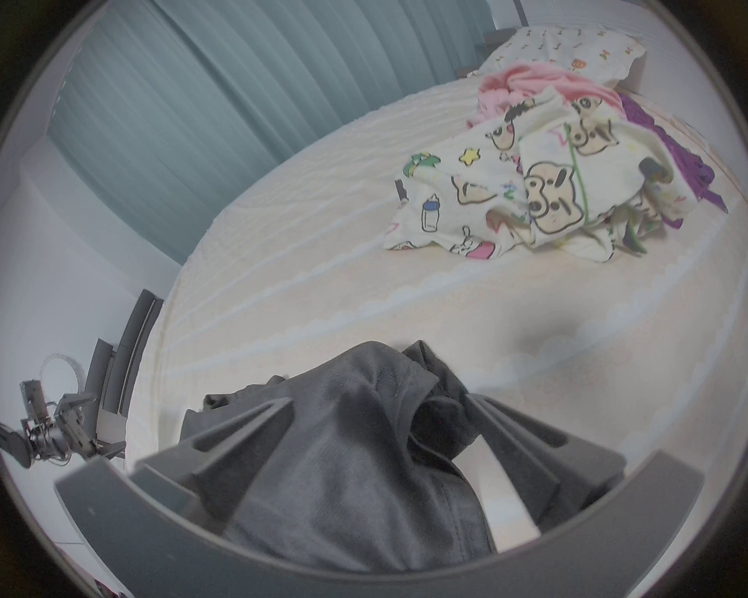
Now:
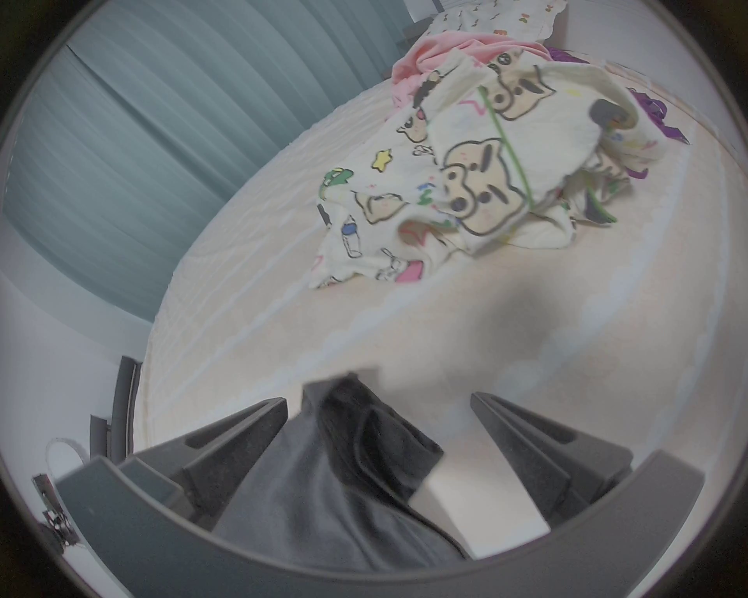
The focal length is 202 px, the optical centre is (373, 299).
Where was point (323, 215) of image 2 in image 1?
[400, 190]
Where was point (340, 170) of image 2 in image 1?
[428, 155]
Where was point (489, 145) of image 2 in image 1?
[564, 169]
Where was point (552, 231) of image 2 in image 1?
[595, 247]
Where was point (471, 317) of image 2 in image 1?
[525, 296]
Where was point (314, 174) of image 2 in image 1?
[386, 153]
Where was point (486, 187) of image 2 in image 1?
[557, 199]
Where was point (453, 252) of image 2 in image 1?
[517, 244]
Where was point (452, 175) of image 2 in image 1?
[533, 184]
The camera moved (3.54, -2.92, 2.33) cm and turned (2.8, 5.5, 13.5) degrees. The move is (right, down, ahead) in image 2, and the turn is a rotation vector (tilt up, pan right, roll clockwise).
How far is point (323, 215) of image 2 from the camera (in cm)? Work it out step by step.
In image 1: (400, 190)
Lens distortion: too large to triangulate
Depth by eye ≈ 21.1 cm
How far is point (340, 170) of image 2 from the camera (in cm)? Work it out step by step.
In image 1: (428, 155)
Lens distortion: too large to triangulate
Depth by eye ≈ 17.2 cm
